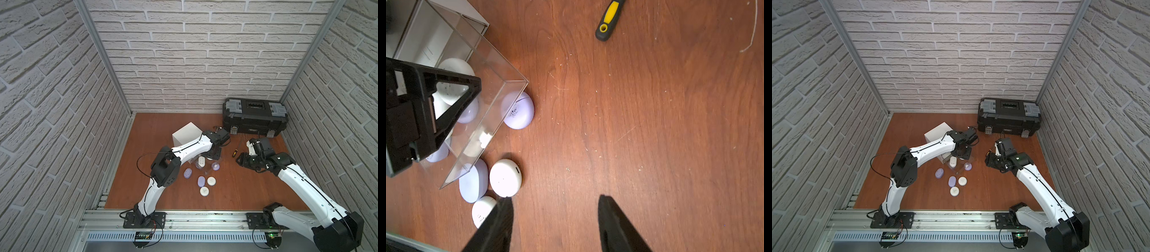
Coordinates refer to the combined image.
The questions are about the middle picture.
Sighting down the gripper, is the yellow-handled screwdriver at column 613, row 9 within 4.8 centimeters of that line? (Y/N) N
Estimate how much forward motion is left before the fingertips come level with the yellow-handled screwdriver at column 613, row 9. 0.160 meters
